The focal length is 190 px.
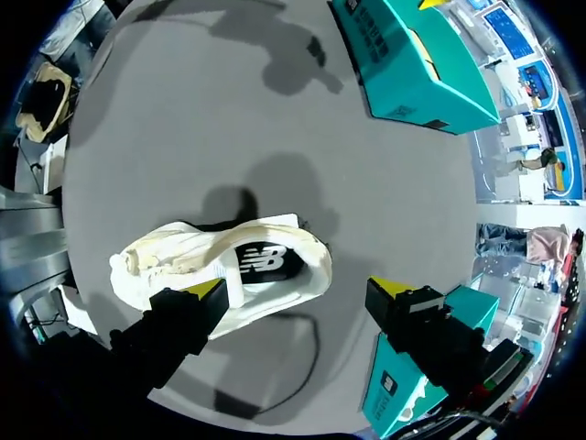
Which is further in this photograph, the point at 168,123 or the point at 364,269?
the point at 364,269

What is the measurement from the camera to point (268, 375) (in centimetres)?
25.7

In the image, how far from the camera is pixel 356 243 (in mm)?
281

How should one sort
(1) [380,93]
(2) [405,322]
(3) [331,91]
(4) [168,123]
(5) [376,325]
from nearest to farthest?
(2) [405,322], (4) [168,123], (1) [380,93], (3) [331,91], (5) [376,325]

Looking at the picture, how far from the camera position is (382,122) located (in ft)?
0.94

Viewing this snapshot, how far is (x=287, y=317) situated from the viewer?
0.858ft

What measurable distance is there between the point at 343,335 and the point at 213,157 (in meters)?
0.35

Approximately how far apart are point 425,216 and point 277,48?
40.6 cm

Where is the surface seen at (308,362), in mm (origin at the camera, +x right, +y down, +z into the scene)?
(19, 273, 272)

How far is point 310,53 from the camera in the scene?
25.8cm

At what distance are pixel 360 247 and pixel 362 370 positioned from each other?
298mm

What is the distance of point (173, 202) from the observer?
0.22 metres

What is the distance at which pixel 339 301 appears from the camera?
0.28m

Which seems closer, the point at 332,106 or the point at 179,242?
the point at 179,242

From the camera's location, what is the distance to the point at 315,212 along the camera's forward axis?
266 millimetres

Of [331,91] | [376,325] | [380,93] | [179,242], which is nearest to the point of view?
[179,242]

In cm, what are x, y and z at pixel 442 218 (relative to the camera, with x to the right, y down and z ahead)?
(30.6, 1.6, 32.6)

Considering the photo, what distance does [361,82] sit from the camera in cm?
27.9

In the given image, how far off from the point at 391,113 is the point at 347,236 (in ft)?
0.69

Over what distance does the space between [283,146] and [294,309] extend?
235mm

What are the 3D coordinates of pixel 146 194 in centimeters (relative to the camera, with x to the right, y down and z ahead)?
(-21.1, -2.3, 21.3)

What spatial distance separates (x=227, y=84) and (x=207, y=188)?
159 millimetres

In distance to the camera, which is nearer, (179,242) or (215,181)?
(179,242)
